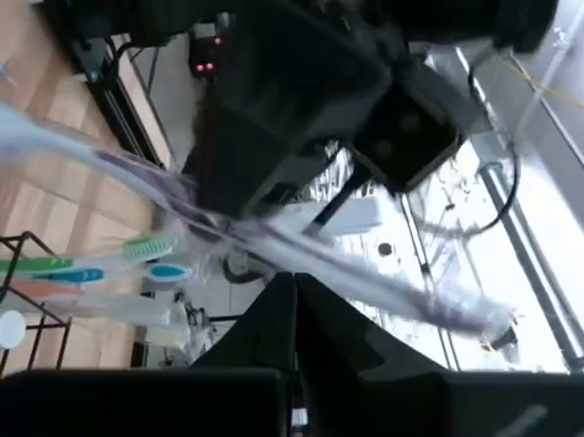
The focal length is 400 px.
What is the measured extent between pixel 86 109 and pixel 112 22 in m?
0.12

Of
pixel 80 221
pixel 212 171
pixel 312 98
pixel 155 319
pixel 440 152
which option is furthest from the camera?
pixel 80 221

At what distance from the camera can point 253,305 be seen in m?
0.08

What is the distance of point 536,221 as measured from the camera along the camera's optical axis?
3.66 meters

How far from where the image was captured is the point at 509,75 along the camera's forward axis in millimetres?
4084

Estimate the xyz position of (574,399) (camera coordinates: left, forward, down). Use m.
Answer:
(-0.024, 0.037, 0.016)

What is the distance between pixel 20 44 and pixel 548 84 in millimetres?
4326

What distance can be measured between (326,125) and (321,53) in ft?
0.09

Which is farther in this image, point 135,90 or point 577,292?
point 577,292

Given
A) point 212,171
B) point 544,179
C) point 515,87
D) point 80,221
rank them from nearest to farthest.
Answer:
point 212,171 → point 80,221 → point 544,179 → point 515,87

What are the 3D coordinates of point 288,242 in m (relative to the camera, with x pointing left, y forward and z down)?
(0.002, 0.129, 0.008)

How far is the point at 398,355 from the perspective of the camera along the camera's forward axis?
63 mm

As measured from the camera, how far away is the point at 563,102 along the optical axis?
141.41 inches

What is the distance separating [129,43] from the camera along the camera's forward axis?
50.2 cm

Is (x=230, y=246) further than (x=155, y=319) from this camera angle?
No

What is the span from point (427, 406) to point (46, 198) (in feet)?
1.57

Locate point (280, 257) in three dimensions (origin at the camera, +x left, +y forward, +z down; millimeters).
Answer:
(4, 127, 12)

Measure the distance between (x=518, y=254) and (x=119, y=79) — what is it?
149.70 inches

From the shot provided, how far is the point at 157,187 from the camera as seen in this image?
12.6 centimetres

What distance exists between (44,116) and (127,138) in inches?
7.97

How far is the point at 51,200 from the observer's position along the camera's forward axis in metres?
0.43

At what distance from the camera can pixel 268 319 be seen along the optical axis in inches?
2.95
